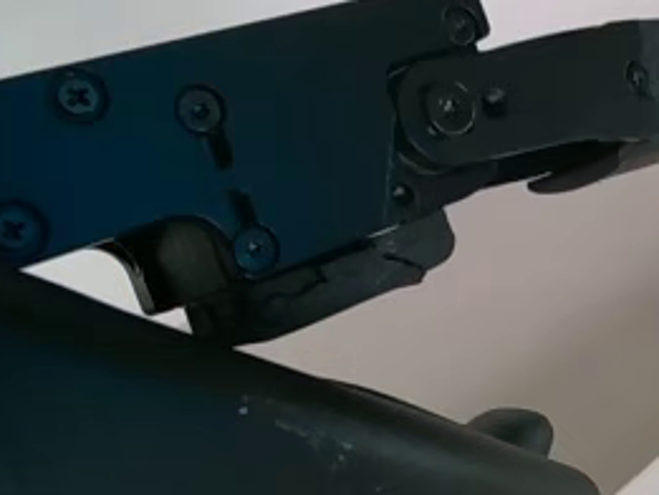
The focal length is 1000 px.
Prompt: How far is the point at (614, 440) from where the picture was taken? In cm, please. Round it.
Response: Around 78 cm.

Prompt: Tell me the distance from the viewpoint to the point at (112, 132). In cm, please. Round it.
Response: Around 8 cm.

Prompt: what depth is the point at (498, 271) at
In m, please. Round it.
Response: Around 0.79 m.

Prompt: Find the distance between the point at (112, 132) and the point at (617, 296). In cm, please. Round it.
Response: Around 76 cm.

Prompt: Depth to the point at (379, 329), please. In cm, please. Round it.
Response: Around 77 cm.

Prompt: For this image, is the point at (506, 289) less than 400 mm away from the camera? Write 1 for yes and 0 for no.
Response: 0

